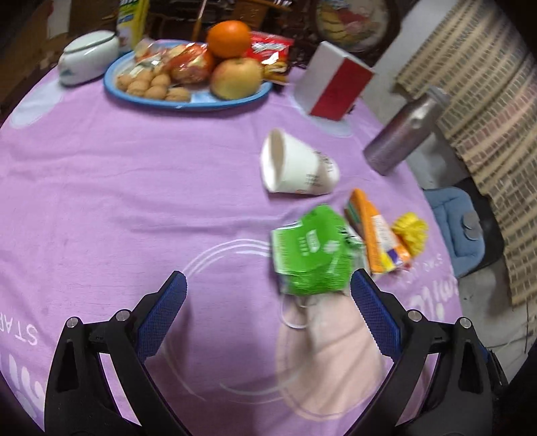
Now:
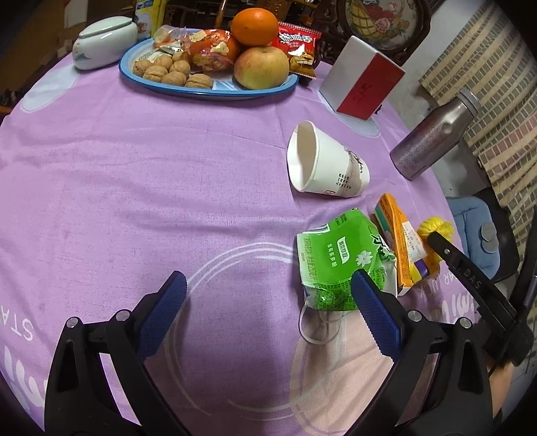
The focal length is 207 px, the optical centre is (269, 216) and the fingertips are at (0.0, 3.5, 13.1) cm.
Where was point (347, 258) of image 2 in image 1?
[318, 247]
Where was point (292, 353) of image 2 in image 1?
[275, 338]
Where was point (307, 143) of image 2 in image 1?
[278, 148]
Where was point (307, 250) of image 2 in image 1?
[281, 243]
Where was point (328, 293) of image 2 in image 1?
[300, 279]
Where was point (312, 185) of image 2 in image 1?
[283, 186]
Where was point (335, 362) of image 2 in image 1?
[317, 345]
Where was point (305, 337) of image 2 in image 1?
[286, 323]
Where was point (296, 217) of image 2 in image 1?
[270, 215]
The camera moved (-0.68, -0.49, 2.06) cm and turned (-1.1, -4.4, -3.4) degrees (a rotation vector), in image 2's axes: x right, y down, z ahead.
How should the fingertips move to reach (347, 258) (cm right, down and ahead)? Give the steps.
Same point in image 1: (318, 247)
Lens distortion: too large to triangulate
Estimated depth ≈ 13.6 cm
Right of the camera ≈ 5.5 cm
Down from the camera ≈ 2.9 cm
From the fingertips = (right, down, depth) - fingertips = (5.5, 2.9, 13.6) - (0.0, 3.5, 13.1) = (5.5, -0.6, 0.5) cm
Between the fingers? no
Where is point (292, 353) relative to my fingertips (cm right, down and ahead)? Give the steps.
Same point in image 1: (275, 338)
Lens distortion: too large to triangulate
Estimated depth ≈ 13.1 cm
Right of the camera ≈ 1.8 cm
Down from the camera ≈ 10.4 cm
From the fingertips = (right, down, depth) - fingertips = (1.8, 10.4, 13.1) - (0.0, 3.5, 13.1) = (1.8, 6.9, 0.0) cm
Between the fingers? no
